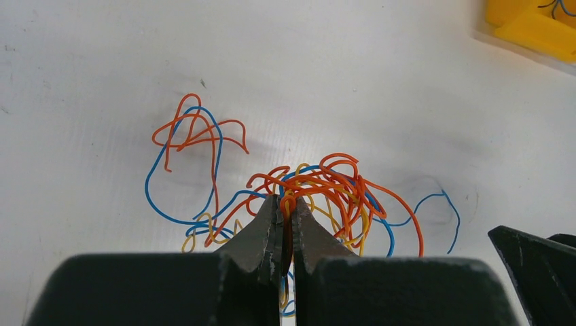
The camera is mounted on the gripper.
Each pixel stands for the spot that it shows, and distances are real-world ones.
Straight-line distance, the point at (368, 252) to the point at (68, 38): 31.2 cm.
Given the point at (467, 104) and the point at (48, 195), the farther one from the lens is the point at (467, 104).
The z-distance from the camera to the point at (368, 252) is 30.6 cm.
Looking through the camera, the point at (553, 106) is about 36.7 cm away.
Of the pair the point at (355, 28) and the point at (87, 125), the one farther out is the point at (355, 28).
